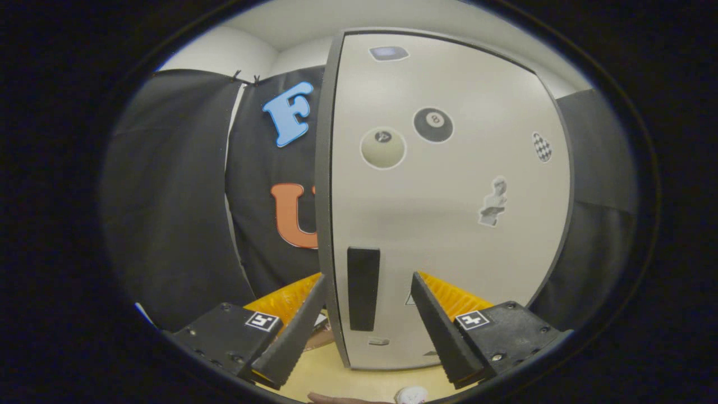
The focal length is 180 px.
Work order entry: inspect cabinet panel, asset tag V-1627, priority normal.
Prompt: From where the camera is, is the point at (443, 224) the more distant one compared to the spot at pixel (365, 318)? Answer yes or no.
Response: No.

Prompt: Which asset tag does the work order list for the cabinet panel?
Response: The asset tag listed is V-1627.

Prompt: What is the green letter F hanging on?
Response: The F is blue; it's on black fabric.

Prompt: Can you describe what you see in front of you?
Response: A fisheye view shows my two gripper fingers in front of a pale panel with stickers and a dark upright strip, with black curtains and colourful letters beside it.

